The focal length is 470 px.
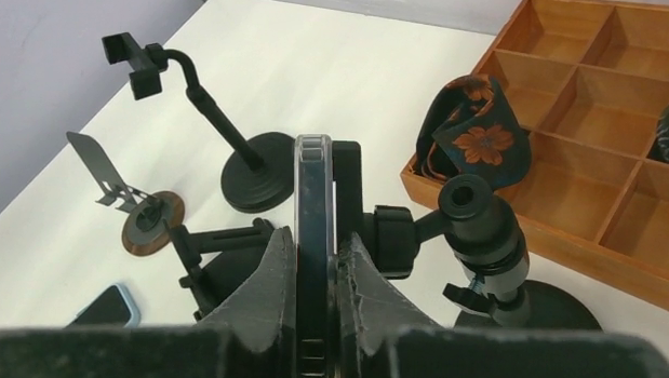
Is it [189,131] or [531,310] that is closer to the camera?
[531,310]

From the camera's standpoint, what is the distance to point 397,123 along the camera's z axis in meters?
0.542

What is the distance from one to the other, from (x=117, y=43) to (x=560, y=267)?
434 mm

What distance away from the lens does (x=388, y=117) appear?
55.3cm

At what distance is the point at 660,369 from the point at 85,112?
0.963 metres

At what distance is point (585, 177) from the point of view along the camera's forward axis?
0.415 metres

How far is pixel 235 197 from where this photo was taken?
21.97 inches

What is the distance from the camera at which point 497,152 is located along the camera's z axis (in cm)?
37.1

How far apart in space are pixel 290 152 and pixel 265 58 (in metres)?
0.225

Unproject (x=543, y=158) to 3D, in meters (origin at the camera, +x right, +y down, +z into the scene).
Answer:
(0.193, -0.028, 0.432)

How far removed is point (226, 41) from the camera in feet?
2.571

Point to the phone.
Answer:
(312,229)

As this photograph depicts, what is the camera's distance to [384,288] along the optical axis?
96mm

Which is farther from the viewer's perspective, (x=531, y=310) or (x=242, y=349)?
(x=531, y=310)

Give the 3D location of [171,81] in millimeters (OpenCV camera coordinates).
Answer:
(-274, -181, 779)

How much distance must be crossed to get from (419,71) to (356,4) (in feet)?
0.632

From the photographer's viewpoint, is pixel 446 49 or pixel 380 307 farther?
pixel 446 49

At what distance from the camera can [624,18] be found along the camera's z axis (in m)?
0.458
